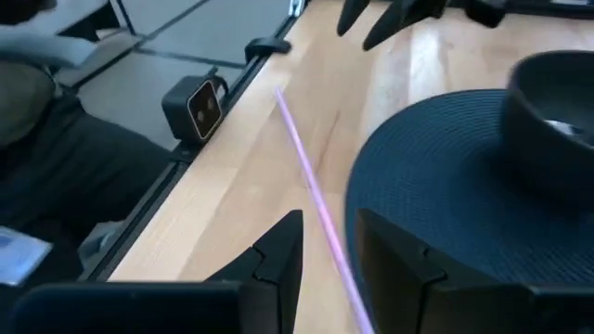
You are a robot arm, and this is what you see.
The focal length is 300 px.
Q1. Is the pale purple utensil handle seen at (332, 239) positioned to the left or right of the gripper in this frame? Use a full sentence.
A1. Measured against the claw, the pale purple utensil handle seen at (332, 239) lies right.

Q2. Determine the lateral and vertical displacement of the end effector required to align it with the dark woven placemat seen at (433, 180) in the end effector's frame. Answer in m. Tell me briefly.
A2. It's 0.104 m to the right and 0.043 m down.

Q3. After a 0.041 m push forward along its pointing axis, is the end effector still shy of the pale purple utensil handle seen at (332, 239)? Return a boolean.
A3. true

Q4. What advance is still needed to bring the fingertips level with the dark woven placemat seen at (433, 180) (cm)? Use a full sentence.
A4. The dark woven placemat seen at (433, 180) lies ahead of the gripper tips, along the gripper axis, by 13.8 cm.

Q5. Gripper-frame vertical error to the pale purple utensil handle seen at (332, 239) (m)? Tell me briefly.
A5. The gripper should go 0.069 m down.

